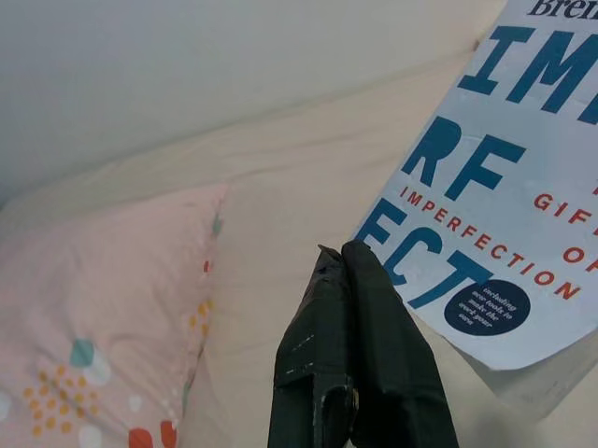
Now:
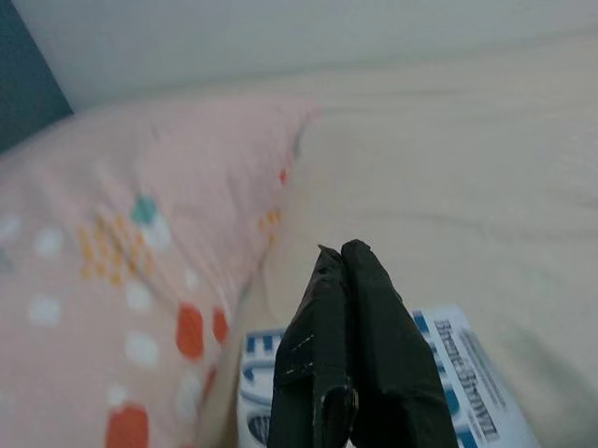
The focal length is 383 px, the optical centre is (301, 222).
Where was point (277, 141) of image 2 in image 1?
[194, 235]
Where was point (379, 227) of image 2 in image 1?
[299, 291]
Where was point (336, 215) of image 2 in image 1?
[261, 286]
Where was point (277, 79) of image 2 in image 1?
[191, 143]
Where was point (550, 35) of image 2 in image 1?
[426, 63]
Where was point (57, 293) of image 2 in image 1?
out of view
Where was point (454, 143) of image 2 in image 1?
[355, 191]
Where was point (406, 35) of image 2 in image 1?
[303, 82]
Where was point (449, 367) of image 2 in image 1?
hidden
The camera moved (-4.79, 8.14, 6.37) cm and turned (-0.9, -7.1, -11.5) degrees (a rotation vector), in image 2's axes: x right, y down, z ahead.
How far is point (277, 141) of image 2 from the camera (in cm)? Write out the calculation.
In image 1: (194, 235)
Lens distortion: small
Without the rotation = (194, 235) rotated by (0.9, 7.1, 11.5) degrees = (244, 212)
Disparity in y = 212 - 141 = 71 px
Pixels from centre = 212 - 222 = -10 px
Depth = (focal length * move down - pixels from centre * move ahead) / disparity = (383 * 8.14 - (-10) * 6.37) / 71 = (3117.62 - (-63.7)) / 71 = 3181.32 / 71 = 44.8 cm
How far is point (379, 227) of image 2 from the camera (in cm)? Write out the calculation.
In image 1: (299, 291)
Lens distortion: small
Without the rotation = (299, 291) rotated by (0.9, 7.1, 11.5) degrees = (333, 288)
Disparity in y = 288 - 227 = 61 px
Pixels from centre = 288 - 222 = 66 px
Depth = (focal length * move down - pixels from centre * move ahead) / disparity = (383 * 8.14 - 66 * 6.37) / 61 = (3117.62 - 420.42) / 61 = 2697.2 / 61 = 44.2 cm
